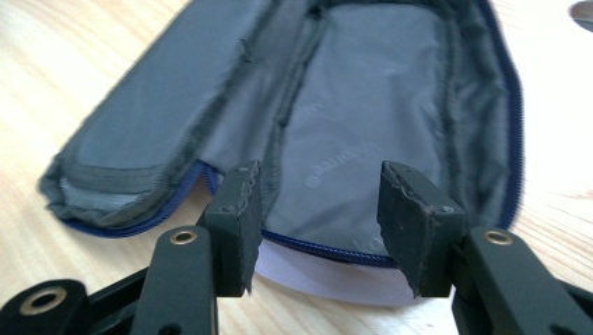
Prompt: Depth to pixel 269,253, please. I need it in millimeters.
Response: 139 mm

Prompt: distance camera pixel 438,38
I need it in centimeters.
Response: 21.2 cm

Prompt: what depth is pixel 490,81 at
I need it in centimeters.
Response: 17.8 cm

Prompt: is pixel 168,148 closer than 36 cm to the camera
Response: Yep

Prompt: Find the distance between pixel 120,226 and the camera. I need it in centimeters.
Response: 14.2 cm

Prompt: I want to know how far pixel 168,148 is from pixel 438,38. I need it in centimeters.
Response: 19.2 cm

